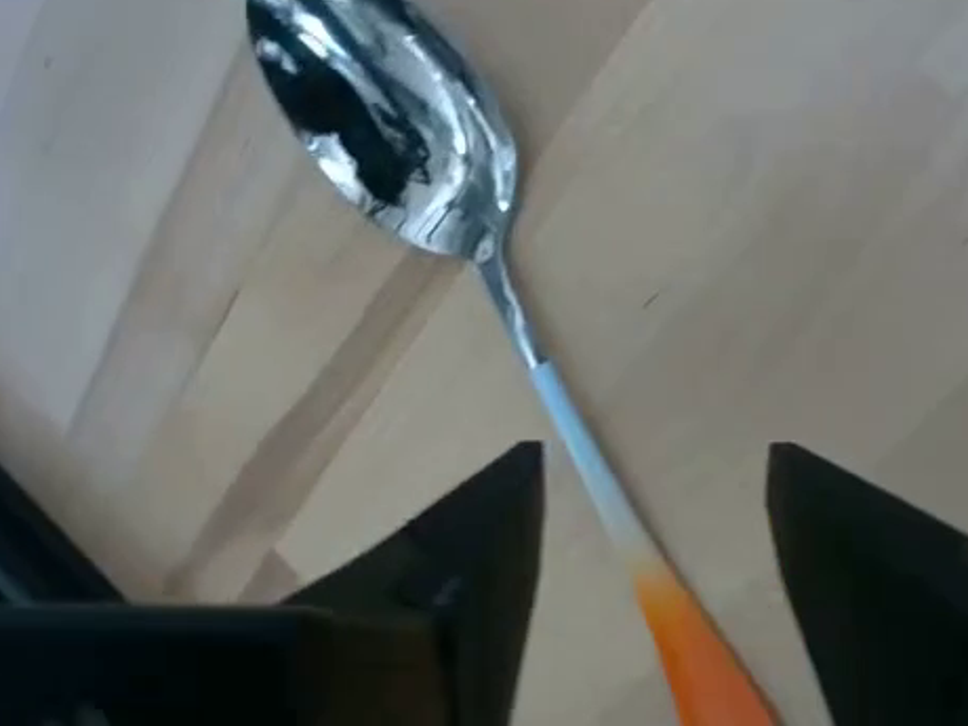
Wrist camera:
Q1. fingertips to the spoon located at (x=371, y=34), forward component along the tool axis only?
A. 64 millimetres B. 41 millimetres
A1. A. 64 millimetres

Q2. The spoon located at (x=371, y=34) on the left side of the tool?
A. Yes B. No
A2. A. Yes

